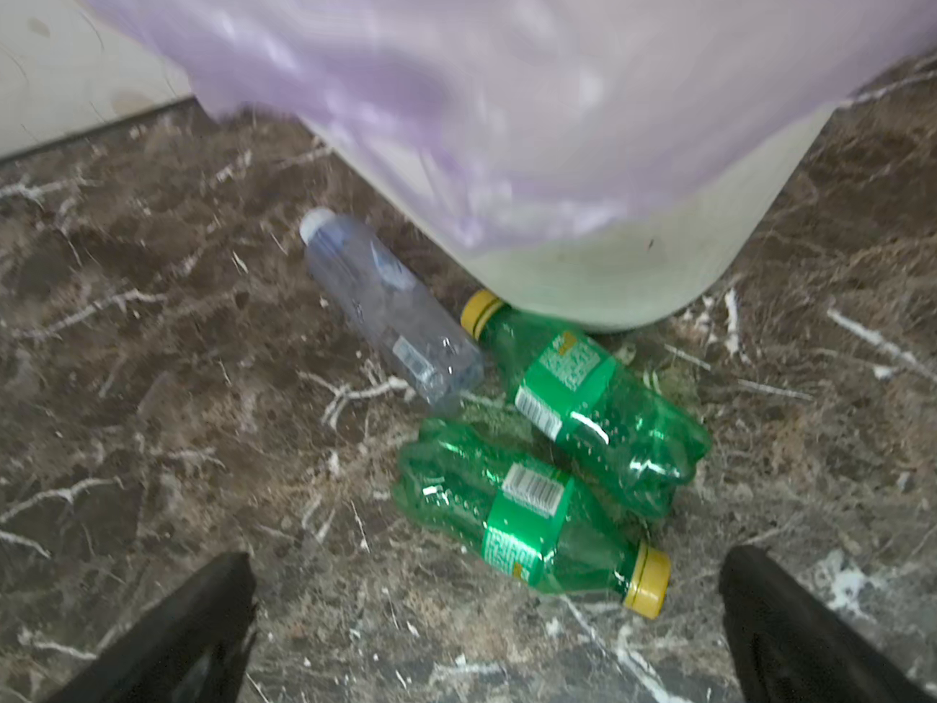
Suppose the white cap at pixel (308, 226) leans over sideways onto the yellow cap at pixel (644, 601). Which side of the white cap at pixel (308, 226) should be propped, left or right, camera's view?
(A) right
(B) left
-> (A) right
If this photo were printed on thin paper and held up to a light, would the white cap at pixel (308, 226) look to the left or right of the yellow cap at pixel (644, 601) when seen from the back?
(A) right
(B) left
-> (A) right
If you index the photo as a matrix with rows counted from the top, does the white cap at pixel (308, 226) sit in a later row than the green bottle at pixel (519, 511)?
(A) yes
(B) no
-> (B) no
If the camera fired its flash, would the white cap at pixel (308, 226) catch less of that light than the yellow cap at pixel (644, 601)?
(A) yes
(B) no
-> (A) yes
Is it true that the white cap at pixel (308, 226) is closer to the camera than the green bottle at pixel (519, 511)?
(A) no
(B) yes
-> (A) no
